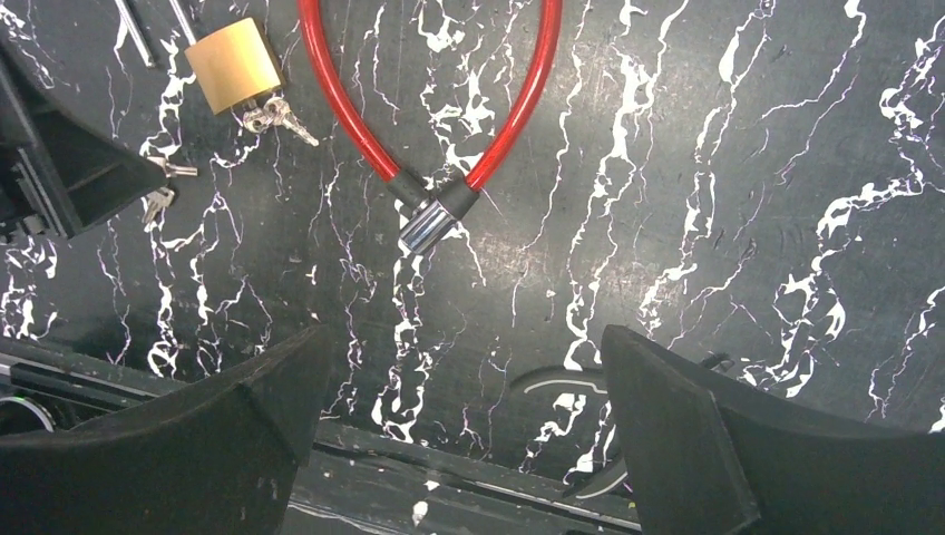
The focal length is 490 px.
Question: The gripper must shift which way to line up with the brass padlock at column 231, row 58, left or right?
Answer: left

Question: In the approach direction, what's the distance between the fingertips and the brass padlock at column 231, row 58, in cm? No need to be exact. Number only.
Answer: 23

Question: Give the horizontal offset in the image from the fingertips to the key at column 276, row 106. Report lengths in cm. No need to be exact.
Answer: left by 13

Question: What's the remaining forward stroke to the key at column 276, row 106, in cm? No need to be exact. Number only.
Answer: 23

